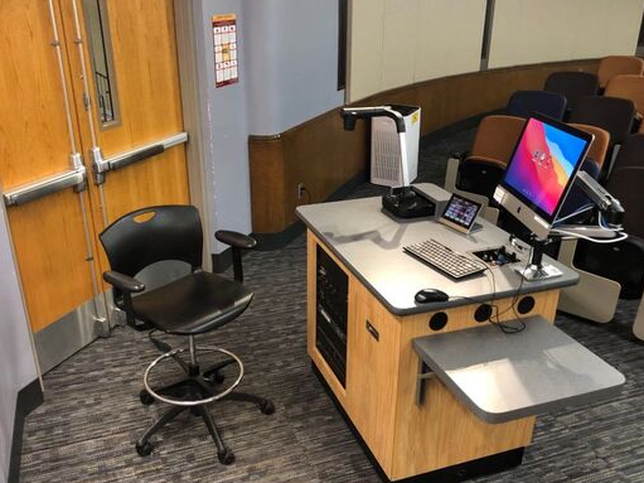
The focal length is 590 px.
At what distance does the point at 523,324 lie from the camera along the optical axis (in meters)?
2.04

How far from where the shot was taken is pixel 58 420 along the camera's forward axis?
8.50 ft

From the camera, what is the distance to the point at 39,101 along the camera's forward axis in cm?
264

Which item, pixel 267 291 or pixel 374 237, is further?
pixel 267 291

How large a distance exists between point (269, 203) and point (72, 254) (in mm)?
1586

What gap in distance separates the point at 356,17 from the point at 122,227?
3.55 m

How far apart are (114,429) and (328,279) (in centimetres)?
115

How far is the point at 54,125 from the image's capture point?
8.99ft

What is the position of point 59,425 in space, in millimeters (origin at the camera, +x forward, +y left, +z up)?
(2560, 1166, -819)

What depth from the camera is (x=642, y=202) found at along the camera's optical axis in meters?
3.21

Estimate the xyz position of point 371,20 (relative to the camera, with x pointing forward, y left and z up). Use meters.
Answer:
(5.56, -0.46, 2.09)

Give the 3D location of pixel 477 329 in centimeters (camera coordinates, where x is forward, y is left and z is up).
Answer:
(201, -53, -30)

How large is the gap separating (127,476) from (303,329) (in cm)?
130

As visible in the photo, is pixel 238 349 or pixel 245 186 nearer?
pixel 238 349

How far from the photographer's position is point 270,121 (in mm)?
4053

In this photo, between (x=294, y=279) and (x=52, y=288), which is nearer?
(x=52, y=288)

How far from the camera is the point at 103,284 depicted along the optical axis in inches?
127

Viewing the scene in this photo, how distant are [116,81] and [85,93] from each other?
0.82 feet

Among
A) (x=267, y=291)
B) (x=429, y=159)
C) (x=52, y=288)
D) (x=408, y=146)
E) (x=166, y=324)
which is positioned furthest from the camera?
(x=429, y=159)

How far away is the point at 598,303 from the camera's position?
3300 millimetres

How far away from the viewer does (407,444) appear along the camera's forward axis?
7.00 ft

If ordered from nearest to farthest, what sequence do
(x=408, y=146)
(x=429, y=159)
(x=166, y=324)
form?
(x=166, y=324), (x=408, y=146), (x=429, y=159)

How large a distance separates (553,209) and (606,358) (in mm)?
1557
